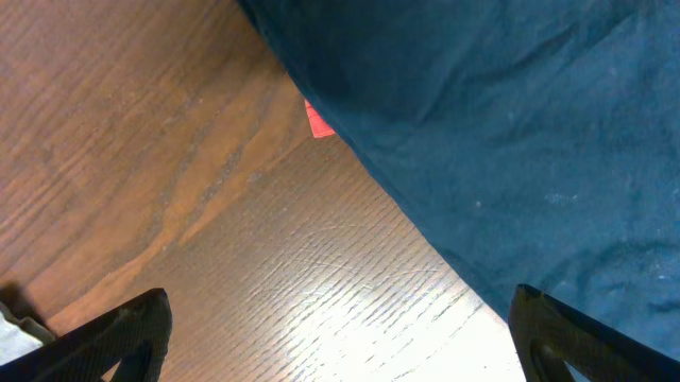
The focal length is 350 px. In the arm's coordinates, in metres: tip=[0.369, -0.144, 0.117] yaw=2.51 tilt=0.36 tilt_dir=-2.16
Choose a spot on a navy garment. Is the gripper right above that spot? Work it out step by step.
Navy garment: at (499, 101)
Going straight down, the gripper lands at: (340, 230)
Offset right in the picture: about 0.093 m
Offset up in the picture: about 0.081 m
Picture right, in the arm's axes = (cos(yaw), sin(yaw)) = (cos(2.51), sin(2.51)) = (-0.807, 0.590)
Picture up, in the arm's axes = (-sin(yaw), cos(yaw)) = (-0.590, -0.807)
Move = offset right * picture right + offset up * picture up = 0.093 * (-0.807, 0.590) + 0.081 * (-0.590, -0.807) = (-0.123, -0.010) m
Goal = tip + move = (0.369, -0.144) + (-0.123, -0.010) = (0.246, -0.154) m
Distance to move = sqrt((-0.123)^2 + (-0.010)^2) = 0.123 m
Lined up (within 0.02 m)? 0.123 >= 0.02, so no
